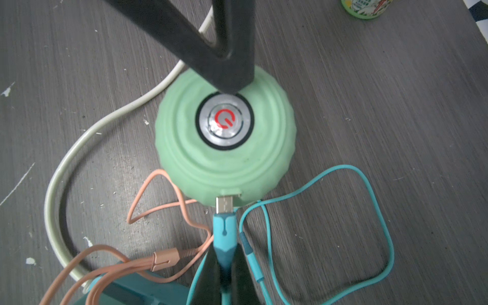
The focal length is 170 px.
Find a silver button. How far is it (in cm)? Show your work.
Location: (224, 116)
Endpoints: (197, 121), (253, 121)
Span in the image = 253 - 197 = 56 px
Real span: about 2.7 cm
Distance = focal length * real span / span in the image = 170 * 2.7 / 56 = 8.2 cm
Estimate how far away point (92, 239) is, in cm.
17.9
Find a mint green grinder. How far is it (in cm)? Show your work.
Location: (226, 137)
Endpoints: (155, 140), (295, 134)
Span in the image = sqrt((295 - 155)^2 + (140 - 134)^2) = 140 px
Real span: about 7.1 cm
Distance = focal length * real span / span in the image = 170 * 7.1 / 140 = 8.6 cm
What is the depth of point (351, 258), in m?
0.176
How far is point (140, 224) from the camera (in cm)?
18.1
